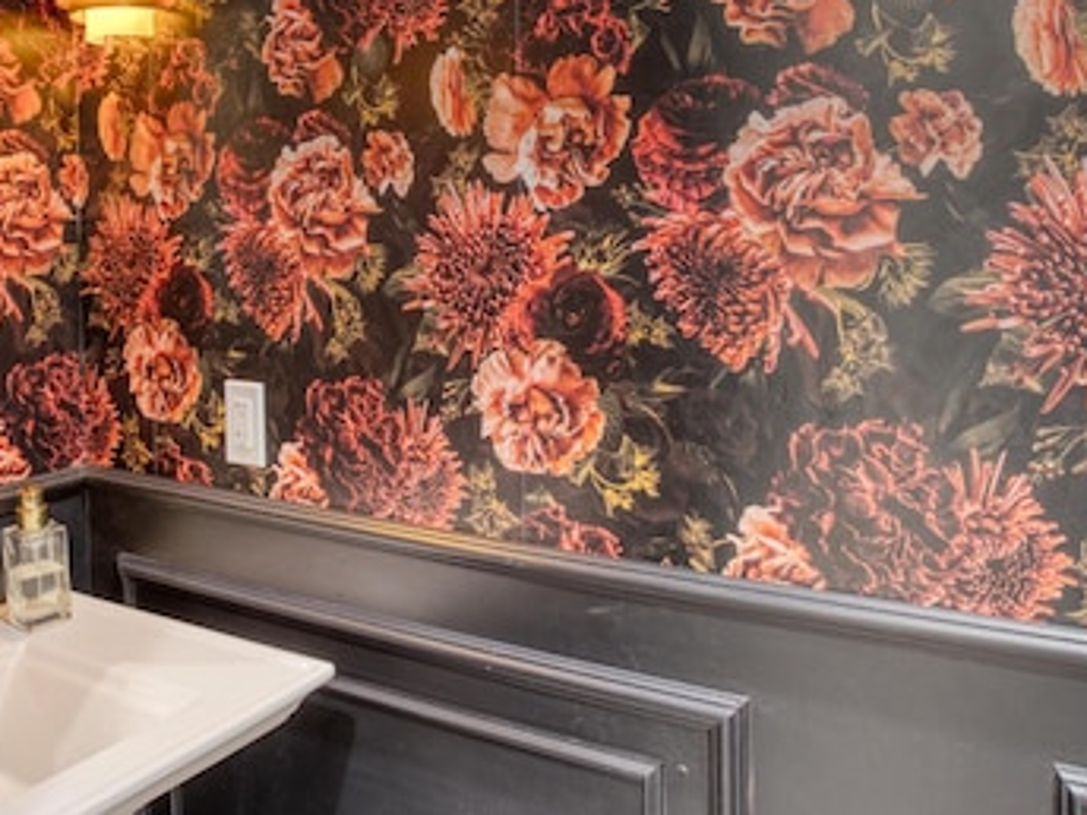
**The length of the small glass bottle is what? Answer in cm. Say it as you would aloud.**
Sixteen centimetres.

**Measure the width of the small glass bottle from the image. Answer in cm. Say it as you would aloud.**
Eight centimetres.

